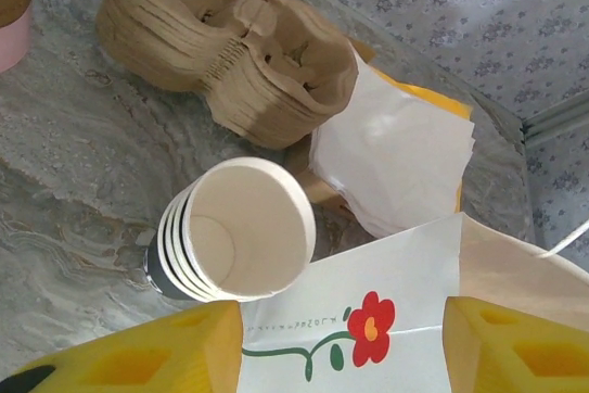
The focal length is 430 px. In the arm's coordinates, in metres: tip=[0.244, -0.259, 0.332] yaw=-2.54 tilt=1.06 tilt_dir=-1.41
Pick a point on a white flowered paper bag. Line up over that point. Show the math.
White flowered paper bag: pixel (417, 270)
Where the gripper would land: (90, 356)
Offset right in the picture ≈ 0.111 m
Offset up in the picture ≈ 0.040 m
Picture right, in the arm's axes = (cos(yaw), sin(yaw)) = (cos(-2.54), sin(-2.54)) = (-0.824, -0.566)
Picture up, in the arm's axes = (-sin(yaw), cos(yaw)) = (0.566, -0.824)
Move = offset right × picture right + offset up × picture up = 0.111 × (-0.824, -0.566) + 0.040 × (0.566, -0.824) = (-0.069, -0.096) m
New position = tip + move = (0.244, -0.259) + (-0.069, -0.096) = (0.175, -0.355) m
Length of the move = √((-0.069)² + (-0.096)²) = 0.118 m
Lined up to begin with (within 0.02 m)? 0.118 ≥ 0.02, so no
